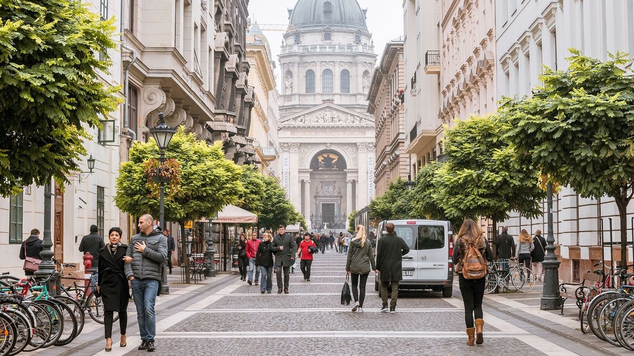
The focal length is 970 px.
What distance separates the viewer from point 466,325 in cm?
1181

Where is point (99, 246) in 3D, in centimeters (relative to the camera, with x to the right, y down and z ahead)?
(-435, 136, 1931)

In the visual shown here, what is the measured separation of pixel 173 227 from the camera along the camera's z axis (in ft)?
138

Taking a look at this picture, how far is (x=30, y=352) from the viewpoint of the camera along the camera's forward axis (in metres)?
11.2

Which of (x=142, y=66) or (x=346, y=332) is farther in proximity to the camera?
(x=142, y=66)

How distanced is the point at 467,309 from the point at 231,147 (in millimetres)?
39744

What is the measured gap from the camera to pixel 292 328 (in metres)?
14.1

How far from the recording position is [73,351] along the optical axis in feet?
38.0

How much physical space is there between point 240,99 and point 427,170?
2651cm

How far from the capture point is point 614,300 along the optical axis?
11.7m

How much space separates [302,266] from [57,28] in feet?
67.5

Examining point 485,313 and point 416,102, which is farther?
point 416,102

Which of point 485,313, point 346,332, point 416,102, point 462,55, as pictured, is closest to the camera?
point 346,332

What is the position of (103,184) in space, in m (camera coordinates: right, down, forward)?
(-6.16, 0.19, 27.89)

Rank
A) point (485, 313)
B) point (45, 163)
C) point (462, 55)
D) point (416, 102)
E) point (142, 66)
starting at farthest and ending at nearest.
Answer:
point (416, 102) > point (462, 55) > point (142, 66) > point (485, 313) > point (45, 163)

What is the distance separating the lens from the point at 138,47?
31953 mm

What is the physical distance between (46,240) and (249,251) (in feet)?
42.4

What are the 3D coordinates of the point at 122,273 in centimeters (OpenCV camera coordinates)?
(-234, 115, 1167)

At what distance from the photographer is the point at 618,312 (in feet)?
36.5

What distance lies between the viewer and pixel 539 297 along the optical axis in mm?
20219

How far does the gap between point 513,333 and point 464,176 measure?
400 inches

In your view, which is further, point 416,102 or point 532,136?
point 416,102

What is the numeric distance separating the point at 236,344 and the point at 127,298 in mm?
1505
